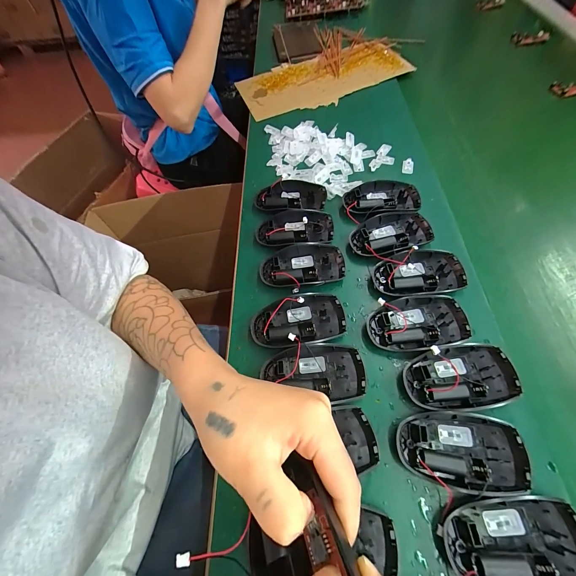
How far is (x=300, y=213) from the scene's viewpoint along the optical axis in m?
0.389

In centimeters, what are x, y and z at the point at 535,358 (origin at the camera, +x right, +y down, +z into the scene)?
(26.3, 7.5, 29.5)

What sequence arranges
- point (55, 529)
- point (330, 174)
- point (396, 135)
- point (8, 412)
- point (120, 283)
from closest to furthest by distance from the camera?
point (8, 412)
point (55, 529)
point (120, 283)
point (330, 174)
point (396, 135)

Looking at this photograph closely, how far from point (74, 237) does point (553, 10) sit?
114.8 cm

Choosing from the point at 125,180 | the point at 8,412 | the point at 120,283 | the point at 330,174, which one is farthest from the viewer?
the point at 125,180

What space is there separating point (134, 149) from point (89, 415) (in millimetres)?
863

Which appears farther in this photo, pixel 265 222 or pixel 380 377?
pixel 265 222

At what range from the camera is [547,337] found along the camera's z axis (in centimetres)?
30.1

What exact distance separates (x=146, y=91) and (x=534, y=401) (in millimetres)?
721

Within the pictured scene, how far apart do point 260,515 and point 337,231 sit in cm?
31.8

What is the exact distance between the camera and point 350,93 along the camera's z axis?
0.565m

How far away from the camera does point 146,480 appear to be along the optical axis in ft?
1.053

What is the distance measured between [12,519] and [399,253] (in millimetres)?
389

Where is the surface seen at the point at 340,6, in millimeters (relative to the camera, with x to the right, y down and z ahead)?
(143, -768, 758)

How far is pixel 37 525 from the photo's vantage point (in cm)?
18.1

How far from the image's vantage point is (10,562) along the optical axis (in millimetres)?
163

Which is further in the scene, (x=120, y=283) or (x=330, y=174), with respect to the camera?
(x=330, y=174)

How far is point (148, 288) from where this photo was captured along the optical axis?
29.2cm

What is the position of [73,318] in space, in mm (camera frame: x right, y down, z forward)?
(-151, 21, 195)

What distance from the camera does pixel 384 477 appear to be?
246 mm

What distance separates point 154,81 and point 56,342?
51.2 cm

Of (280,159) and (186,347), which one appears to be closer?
(186,347)

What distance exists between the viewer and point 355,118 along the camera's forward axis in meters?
0.528
